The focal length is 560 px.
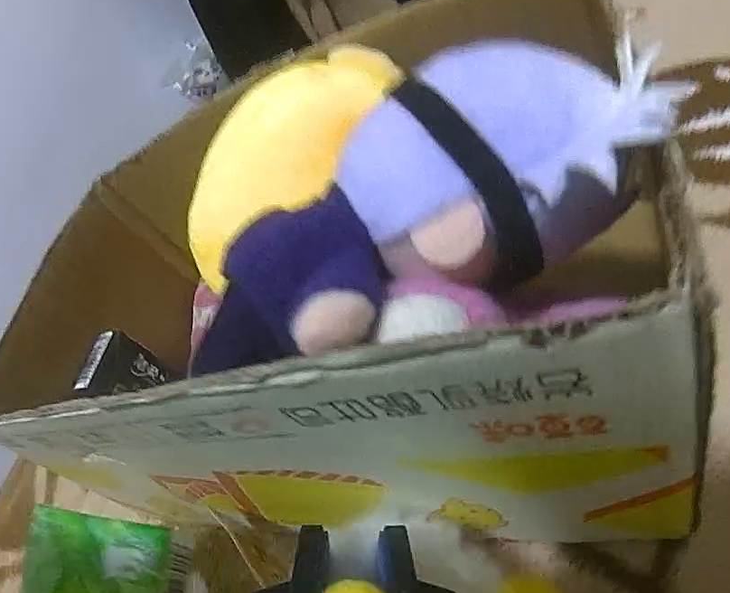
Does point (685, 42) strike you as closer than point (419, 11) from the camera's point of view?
No

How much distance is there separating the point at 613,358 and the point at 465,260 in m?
0.030

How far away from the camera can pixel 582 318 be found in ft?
0.222

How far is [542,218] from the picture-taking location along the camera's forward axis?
86mm

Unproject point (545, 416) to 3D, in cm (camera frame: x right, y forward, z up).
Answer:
(2.9, 8.5, -1.9)

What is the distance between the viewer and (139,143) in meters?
1.114

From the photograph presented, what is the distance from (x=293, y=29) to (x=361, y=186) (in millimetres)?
1071

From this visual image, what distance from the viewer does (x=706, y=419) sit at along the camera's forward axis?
80 millimetres

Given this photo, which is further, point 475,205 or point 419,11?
point 419,11

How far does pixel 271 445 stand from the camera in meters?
0.116

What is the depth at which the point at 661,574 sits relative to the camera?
124mm

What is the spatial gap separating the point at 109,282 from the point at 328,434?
0.192 metres

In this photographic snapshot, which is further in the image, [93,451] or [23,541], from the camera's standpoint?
[23,541]

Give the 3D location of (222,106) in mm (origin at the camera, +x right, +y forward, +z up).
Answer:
(-57, 214, 79)

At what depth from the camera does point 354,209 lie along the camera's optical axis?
0.342ft

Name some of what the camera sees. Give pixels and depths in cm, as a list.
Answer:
- small dark box (122, 362): 23.0 cm

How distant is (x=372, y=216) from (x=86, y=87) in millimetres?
1165

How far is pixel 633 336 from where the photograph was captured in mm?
65
